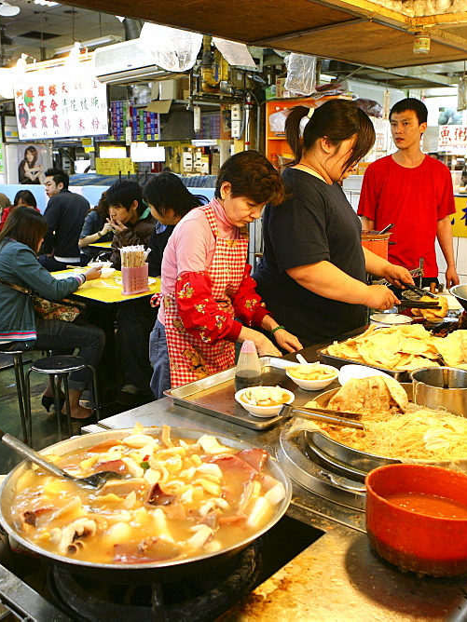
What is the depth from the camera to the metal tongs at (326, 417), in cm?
159.8
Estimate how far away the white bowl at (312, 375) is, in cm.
191.2
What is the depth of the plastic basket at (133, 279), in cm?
460.9
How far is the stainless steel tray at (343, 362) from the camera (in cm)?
214.8
